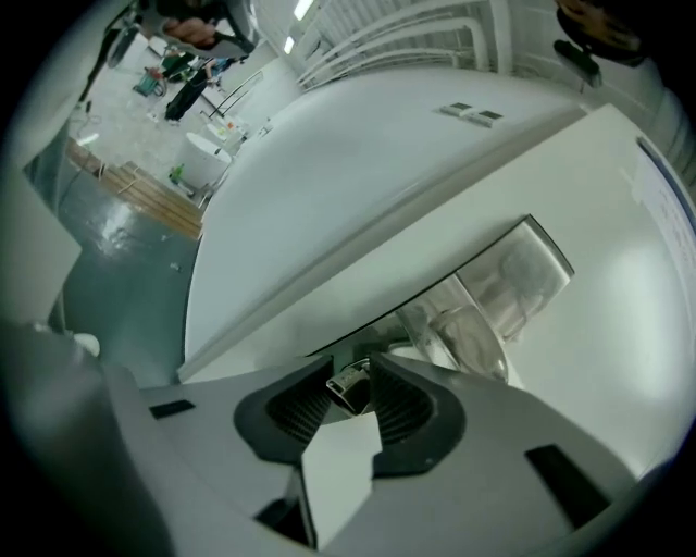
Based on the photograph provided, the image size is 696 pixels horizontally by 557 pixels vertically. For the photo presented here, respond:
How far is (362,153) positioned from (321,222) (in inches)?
9.97

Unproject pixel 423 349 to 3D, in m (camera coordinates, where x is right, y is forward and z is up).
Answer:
(0.054, 0.108, -0.054)

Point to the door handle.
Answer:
(489, 304)

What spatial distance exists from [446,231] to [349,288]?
101mm

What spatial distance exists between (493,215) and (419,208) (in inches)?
5.09

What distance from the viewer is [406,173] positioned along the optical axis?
311 millimetres

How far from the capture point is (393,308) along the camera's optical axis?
5.14 inches

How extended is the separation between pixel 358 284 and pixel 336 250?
0.446 feet

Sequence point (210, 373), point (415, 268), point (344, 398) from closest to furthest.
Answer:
point (344, 398) → point (415, 268) → point (210, 373)

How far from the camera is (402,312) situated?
0.124 metres

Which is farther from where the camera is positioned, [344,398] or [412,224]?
[412,224]

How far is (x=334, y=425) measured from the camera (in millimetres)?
122

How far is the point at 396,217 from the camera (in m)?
0.246

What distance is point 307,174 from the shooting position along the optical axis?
0.503 m

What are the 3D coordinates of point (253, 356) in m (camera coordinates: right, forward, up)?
(-0.122, 0.180, -0.103)

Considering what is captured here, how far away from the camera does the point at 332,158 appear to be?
1.563ft

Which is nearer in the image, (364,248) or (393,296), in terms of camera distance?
(393,296)

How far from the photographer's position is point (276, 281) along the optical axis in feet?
1.204
